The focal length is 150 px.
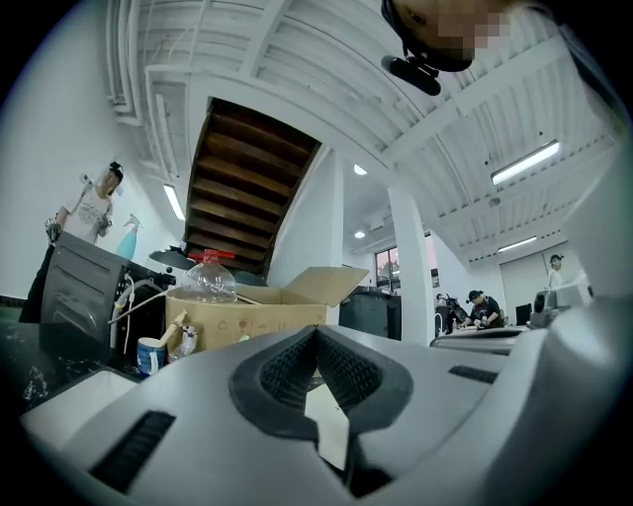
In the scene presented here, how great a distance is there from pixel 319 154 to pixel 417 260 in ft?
5.231

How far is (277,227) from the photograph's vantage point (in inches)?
78.80

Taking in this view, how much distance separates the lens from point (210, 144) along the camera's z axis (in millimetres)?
1202

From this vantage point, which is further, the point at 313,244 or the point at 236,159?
the point at 236,159

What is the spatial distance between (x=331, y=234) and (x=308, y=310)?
0.618 m

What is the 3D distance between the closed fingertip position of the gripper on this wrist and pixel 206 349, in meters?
0.463

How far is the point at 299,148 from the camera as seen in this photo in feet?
4.665

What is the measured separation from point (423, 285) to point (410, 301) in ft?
0.616

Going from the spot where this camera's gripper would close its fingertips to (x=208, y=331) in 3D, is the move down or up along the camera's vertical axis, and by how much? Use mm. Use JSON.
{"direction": "down", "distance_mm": 175}

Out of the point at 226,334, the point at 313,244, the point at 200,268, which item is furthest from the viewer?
the point at 313,244

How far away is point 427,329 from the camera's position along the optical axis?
97.3cm

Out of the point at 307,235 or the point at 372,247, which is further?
the point at 372,247

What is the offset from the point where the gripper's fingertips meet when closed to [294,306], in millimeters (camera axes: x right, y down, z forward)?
(-79, 124, 371)

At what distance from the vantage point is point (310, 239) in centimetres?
130.1

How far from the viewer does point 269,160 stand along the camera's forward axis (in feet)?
4.792

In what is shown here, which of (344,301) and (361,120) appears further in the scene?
(361,120)

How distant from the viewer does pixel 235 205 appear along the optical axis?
1.751 metres

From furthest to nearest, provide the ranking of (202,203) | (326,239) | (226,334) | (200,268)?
1. (202,203)
2. (326,239)
3. (200,268)
4. (226,334)

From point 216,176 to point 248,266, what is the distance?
1.418 meters

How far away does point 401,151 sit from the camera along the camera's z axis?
1.310 meters

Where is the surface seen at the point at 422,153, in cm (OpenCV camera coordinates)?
(132.7, -124.5, 140.7)

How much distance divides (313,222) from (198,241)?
1.754 m

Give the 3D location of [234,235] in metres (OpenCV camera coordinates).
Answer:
(-1.124, -0.256, 1.933)

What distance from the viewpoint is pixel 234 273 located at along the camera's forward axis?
1.360 metres

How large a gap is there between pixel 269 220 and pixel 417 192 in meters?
2.252

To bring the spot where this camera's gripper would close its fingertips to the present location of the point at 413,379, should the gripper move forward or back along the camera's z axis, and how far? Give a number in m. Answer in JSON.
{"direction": "back", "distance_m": 0.062}

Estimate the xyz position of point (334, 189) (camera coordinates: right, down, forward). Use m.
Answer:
(0.157, -0.528, 1.154)
